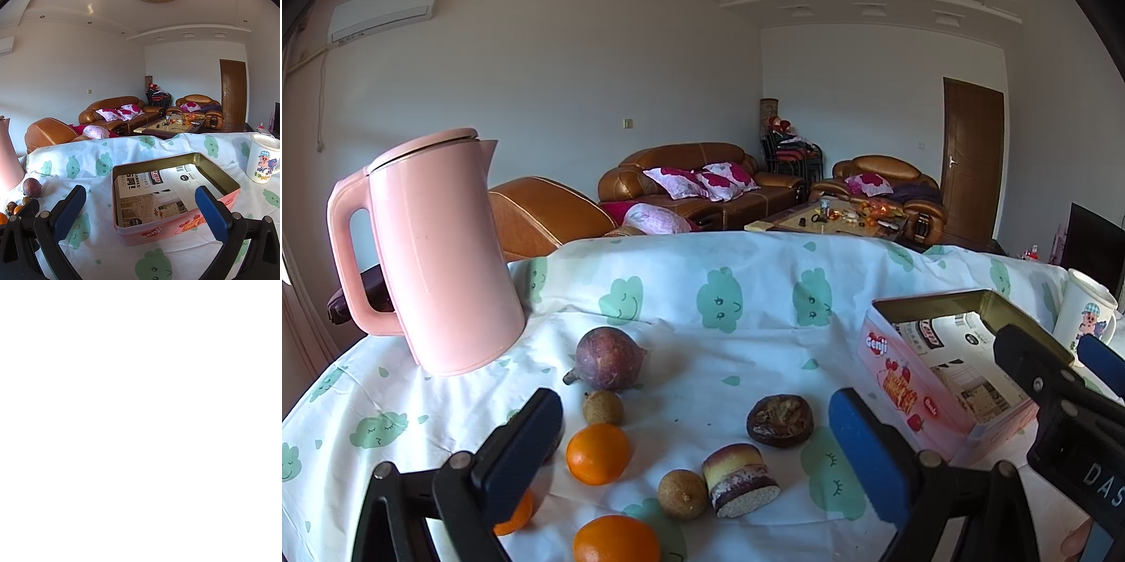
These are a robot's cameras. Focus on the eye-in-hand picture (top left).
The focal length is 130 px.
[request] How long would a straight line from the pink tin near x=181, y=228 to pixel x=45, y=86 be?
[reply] Approximately 2634 mm.
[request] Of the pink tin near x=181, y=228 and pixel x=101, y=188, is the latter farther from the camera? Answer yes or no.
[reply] Yes.
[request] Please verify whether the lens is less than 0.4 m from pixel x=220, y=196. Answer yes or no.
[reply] Yes.
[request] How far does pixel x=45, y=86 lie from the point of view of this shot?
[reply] Approximately 1779 mm.
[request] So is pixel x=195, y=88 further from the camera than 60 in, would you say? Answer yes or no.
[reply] Yes.
